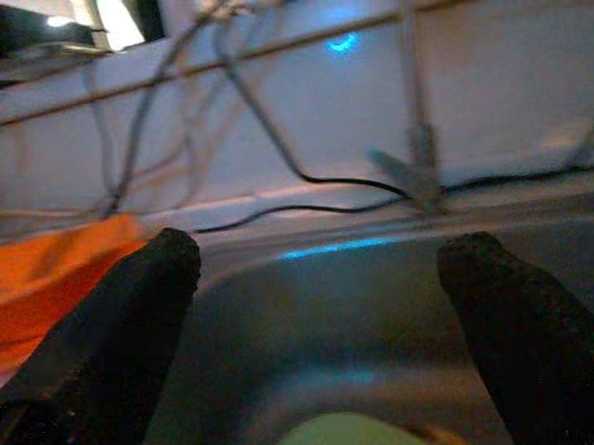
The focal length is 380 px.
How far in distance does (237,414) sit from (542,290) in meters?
0.357

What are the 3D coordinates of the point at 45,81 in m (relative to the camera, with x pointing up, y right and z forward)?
(0.168, -0.312, 0.453)

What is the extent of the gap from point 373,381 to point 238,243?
0.209 m

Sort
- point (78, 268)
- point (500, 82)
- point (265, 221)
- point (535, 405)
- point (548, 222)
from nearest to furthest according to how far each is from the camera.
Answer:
point (535, 405), point (78, 268), point (548, 222), point (500, 82), point (265, 221)

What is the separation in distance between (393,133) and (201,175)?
0.792ft

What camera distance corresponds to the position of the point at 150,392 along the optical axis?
0.234 feet

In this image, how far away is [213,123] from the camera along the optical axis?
1.433ft

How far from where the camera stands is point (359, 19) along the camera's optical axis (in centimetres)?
36.5

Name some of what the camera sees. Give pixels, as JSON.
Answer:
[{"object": "green plate", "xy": [342, 432]}, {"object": "back wall", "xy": [276, 158]}]

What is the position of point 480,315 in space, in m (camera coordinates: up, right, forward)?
(-0.022, 0.041, 0.084)

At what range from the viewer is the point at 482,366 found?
84mm

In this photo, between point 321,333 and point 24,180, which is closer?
point 321,333

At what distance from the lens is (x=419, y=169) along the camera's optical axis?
0.352 meters

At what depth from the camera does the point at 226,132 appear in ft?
1.449

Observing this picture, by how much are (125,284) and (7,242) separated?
0.636 m

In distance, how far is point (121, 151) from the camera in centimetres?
46.9

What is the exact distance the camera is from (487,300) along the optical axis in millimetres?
81

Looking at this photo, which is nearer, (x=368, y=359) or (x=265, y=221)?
(x=368, y=359)
